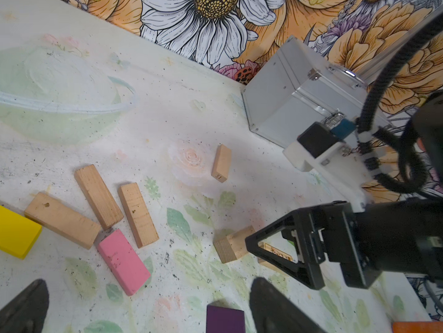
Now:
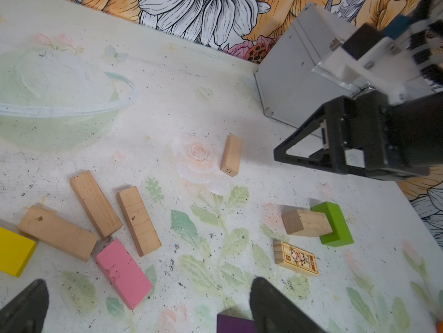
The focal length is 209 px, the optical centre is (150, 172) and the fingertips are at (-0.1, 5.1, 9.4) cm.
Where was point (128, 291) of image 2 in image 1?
[127, 279]
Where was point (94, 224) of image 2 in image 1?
[96, 214]
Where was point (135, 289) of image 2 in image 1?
[134, 277]
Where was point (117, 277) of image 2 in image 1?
[118, 264]
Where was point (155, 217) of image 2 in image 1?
[153, 213]
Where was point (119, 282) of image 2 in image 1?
[120, 269]
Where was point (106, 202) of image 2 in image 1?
[109, 194]
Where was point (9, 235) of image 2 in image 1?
[16, 218]
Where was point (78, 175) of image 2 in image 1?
[83, 168]
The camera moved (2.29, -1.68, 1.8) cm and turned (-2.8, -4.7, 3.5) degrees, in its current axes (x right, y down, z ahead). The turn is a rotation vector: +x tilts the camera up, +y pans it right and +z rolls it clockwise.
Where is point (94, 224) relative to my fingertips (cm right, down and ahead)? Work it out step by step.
Match in image 1: (96, 214)
Lens distortion: small
With the camera's turn undone = (96, 214) rotated by (2.8, 4.7, -3.5) degrees = (117, 205)
Shift in x = 117 - 94 = 23 px
Pixels from centre = 117 - 150 = -33 px
Depth = (focal length × move right - pixels from centre × move ahead) / shift = (209 × 2.29 - (-33) × 1.8) / 23 = (478.61 - (-59.4)) / 23 = 538.01 / 23 = 23.4 cm
Right of the camera ≈ -6.3 cm
Down from the camera ≈ 5.4 cm
Offset = (right, down, depth) - fingertips = (-6.3, 5.4, 23.4) - (-0.1, 5.1, 9.4) = (-6.2, 0.3, 14.0) cm
Between the fingers? no
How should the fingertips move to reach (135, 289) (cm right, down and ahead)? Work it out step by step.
Match in image 1: (134, 277)
Lens distortion: small
With the camera's turn undone = (134, 277) rotated by (2.8, 4.7, -3.5) degrees = (157, 265)
Shift in y = 265 - 289 = -24 px
Pixels from centre = 265 - 172 = 93 px
Depth = (focal length × move down - pixels from centre × move ahead) / shift = (209 × (-1.68) - 93 × 1.8) / (-24) = (-351.12 - 167.4) / (-24) = -518.52 / (-24) = 21.6 cm
Right of the camera ≈ -1.6 cm
Down from the camera ≈ 11.3 cm
Offset = (right, down, depth) - fingertips = (-1.6, 11.3, 21.6) - (-0.1, 5.1, 9.4) = (-1.5, 6.2, 12.2) cm
Between the fingers? no
